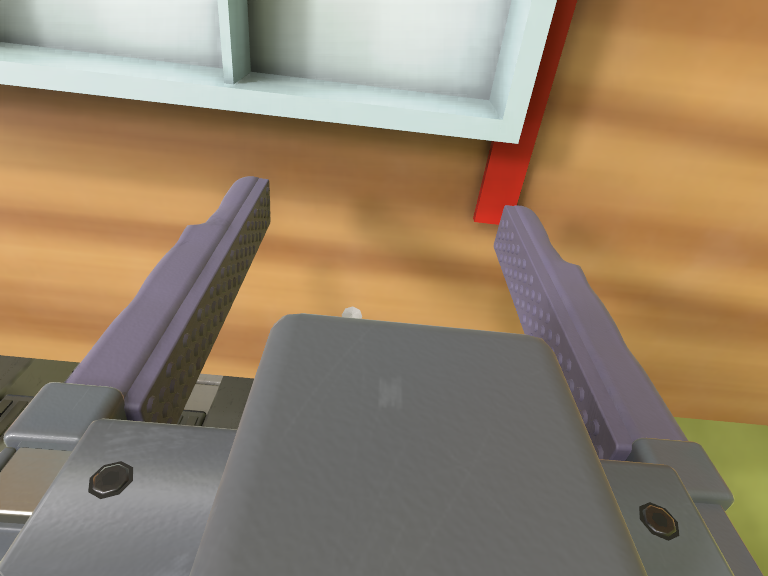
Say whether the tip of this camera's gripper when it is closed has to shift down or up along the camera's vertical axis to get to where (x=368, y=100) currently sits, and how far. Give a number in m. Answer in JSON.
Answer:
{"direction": "up", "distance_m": 0.036}

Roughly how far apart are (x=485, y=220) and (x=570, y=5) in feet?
0.271

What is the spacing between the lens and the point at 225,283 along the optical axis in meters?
0.118

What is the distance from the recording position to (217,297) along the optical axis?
0.374ft

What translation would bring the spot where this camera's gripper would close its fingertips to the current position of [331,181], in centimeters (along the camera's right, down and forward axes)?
(-2.3, -1.9, 3.4)

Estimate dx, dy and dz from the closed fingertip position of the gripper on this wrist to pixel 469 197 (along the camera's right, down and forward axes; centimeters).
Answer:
(3.6, -1.3, 3.7)

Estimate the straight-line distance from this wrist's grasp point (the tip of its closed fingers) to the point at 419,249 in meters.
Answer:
0.055

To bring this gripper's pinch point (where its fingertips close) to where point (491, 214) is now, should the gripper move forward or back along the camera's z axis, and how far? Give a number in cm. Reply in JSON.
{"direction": "forward", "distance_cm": 3.6}

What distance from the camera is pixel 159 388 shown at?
0.085 metres

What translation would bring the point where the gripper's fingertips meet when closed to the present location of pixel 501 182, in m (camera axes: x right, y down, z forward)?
(0.048, -0.017, 0.028)

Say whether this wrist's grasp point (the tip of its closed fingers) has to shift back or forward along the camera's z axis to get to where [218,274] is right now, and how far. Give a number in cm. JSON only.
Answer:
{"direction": "back", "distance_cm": 5.4}

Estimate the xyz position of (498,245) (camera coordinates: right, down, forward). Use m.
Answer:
(0.040, -0.015, 0.164)

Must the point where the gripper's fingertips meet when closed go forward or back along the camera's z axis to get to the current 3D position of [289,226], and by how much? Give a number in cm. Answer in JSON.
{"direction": "forward", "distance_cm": 4.6}

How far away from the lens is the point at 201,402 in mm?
722

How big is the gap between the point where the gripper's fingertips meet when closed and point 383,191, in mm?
39

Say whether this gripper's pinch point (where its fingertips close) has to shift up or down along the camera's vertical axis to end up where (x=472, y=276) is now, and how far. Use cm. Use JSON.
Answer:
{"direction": "down", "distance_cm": 2.1}

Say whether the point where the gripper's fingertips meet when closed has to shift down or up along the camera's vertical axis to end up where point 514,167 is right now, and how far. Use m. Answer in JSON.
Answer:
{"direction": "up", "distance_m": 0.023}

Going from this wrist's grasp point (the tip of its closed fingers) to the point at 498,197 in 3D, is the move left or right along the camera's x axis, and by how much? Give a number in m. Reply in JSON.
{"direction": "right", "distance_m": 0.048}

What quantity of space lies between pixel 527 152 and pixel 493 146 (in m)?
0.014
